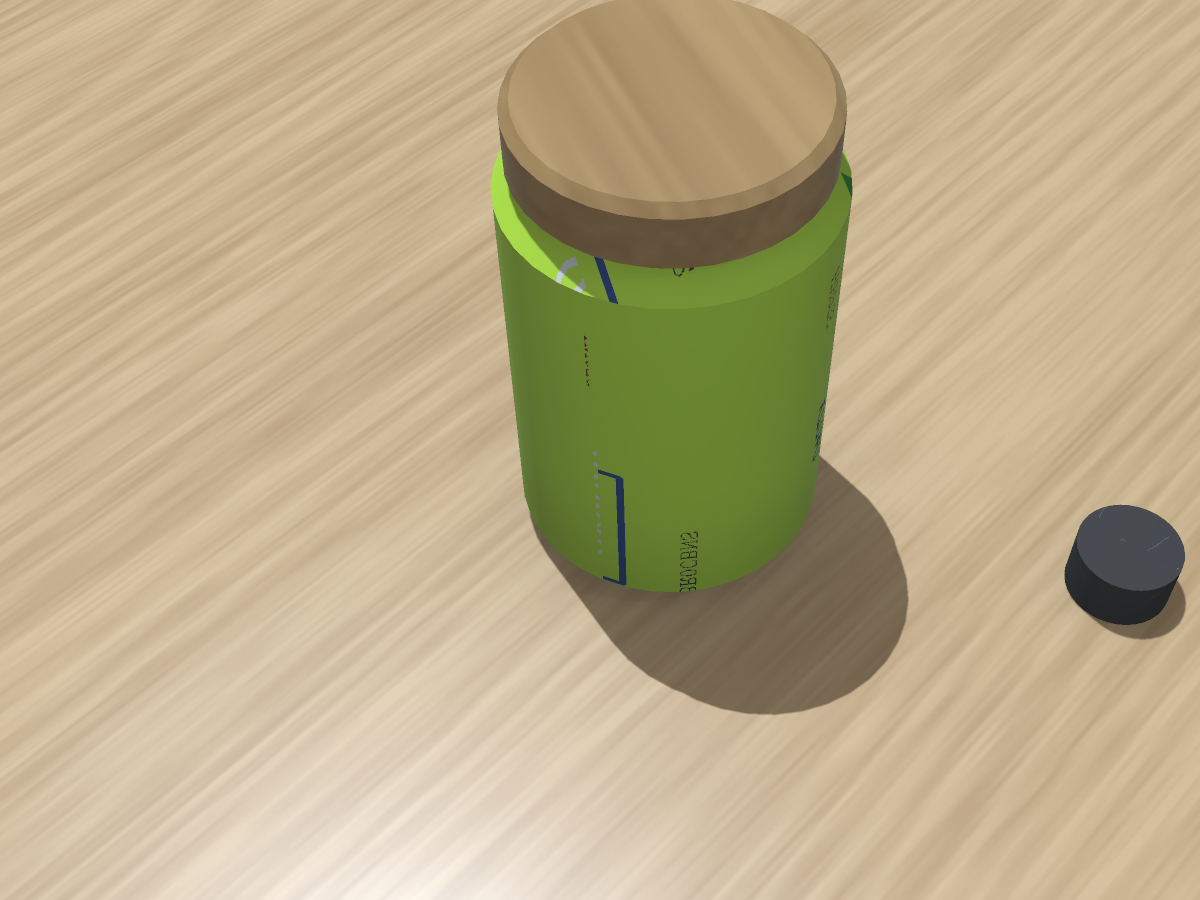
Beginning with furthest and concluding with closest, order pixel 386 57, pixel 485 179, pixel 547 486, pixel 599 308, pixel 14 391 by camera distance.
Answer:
1. pixel 386 57
2. pixel 485 179
3. pixel 14 391
4. pixel 547 486
5. pixel 599 308

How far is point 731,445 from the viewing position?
0.975 feet

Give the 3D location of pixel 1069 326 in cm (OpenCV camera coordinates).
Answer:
(11.5, -3.0, 38.5)

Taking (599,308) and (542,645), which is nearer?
(599,308)

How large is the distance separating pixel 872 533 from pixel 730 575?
0.123ft

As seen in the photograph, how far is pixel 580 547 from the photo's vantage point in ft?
1.08

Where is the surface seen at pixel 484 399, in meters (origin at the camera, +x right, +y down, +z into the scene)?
(-0.028, -0.012, 0.376)

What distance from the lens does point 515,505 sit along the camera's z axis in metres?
0.36

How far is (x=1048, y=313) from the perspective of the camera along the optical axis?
0.39 m

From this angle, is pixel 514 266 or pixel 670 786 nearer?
pixel 514 266

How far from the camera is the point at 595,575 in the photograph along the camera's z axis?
0.34 metres

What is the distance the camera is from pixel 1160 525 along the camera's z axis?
331 millimetres

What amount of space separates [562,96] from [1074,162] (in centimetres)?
20.4

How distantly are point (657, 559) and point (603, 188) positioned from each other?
0.311 feet

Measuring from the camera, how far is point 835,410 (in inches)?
14.59

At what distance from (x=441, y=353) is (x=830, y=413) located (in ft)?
0.31

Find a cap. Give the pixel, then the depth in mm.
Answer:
[1124,564], 325 mm

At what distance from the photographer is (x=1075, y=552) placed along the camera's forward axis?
329mm
